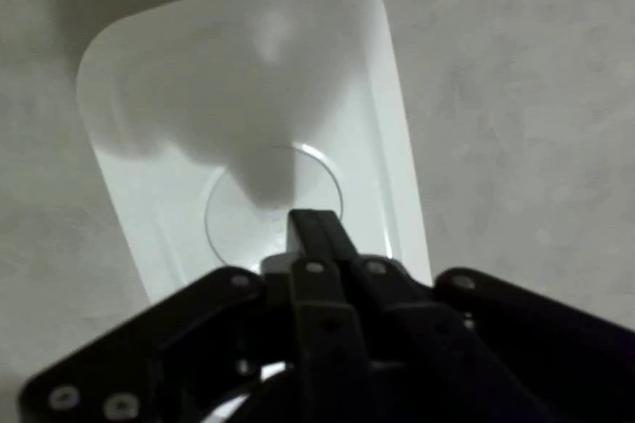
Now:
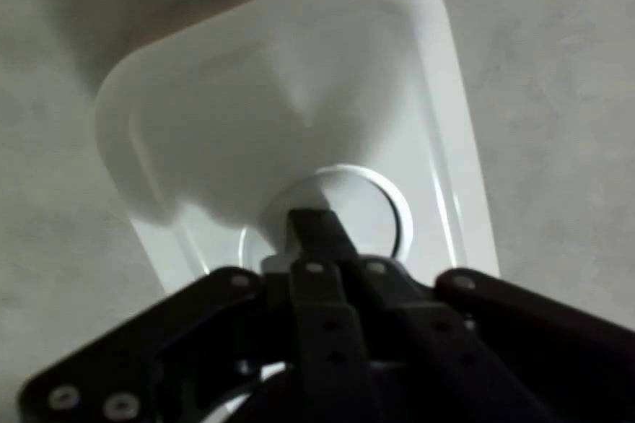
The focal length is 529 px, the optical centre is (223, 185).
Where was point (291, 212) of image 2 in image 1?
moved
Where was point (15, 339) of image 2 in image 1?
out of view
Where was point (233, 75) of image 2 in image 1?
[199, 67]
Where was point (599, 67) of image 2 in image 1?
[545, 111]
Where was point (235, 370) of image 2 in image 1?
on the gripper
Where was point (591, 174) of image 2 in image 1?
[538, 210]
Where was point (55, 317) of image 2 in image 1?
[24, 311]
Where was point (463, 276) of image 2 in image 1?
on the gripper
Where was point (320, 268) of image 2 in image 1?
on the gripper
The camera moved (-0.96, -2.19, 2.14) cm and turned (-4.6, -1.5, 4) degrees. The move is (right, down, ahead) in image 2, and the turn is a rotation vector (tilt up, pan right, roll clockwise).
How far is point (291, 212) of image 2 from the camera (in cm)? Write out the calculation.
Same point in image 1: it moved, so can't triangulate
Estimated depth: about 16.6 cm
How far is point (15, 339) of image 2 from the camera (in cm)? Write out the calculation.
Same point in image 1: out of view, so can't triangulate
Estimated depth: about 35.4 cm
